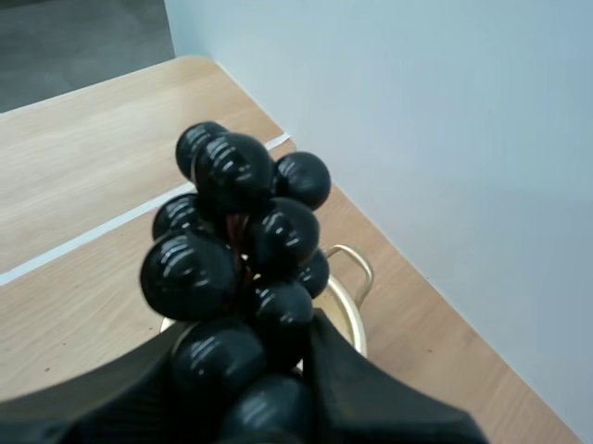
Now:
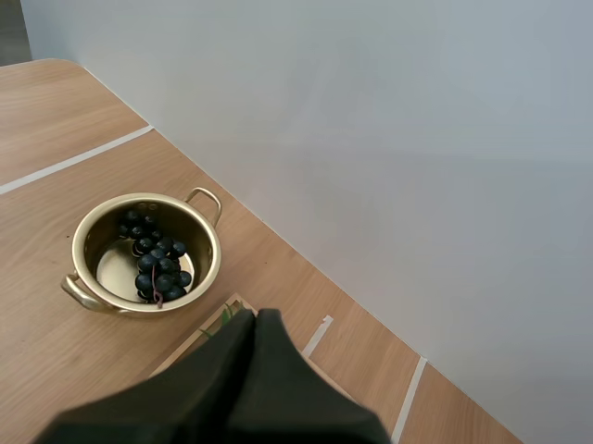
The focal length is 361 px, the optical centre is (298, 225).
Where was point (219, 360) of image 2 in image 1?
on the gripper
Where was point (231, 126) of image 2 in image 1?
[396, 144]
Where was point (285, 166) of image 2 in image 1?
[484, 214]
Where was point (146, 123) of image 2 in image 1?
[281, 131]
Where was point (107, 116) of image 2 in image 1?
[236, 123]
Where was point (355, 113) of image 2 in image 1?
out of view
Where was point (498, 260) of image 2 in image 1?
out of view
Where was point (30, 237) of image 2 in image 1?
[132, 289]
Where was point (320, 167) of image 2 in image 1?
[558, 230]
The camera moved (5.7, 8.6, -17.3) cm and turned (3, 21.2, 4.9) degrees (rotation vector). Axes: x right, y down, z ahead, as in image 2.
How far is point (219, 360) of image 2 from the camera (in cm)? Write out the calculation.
In image 1: it moves with the camera, so can't triangulate
Depth by eye ≈ 7.7 cm
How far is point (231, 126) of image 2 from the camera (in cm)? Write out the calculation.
In image 1: (396, 144)
Lens distortion: small
With the camera's turn undone = (396, 144) rotated by (-3, -21.2, -4.9) degrees = (254, 164)
Shift in y = 164 - 126 = 38 px
Pixels from centre = 164 - 225 = -61 px
Depth = (focal length * move down - pixels from centre * move ahead) / shift = (361 * 8.6 - (-61) * (-17.3)) / 38 = (3104.6 - 1055.3) / 38 = 2049.3 / 38 = 53.9 cm
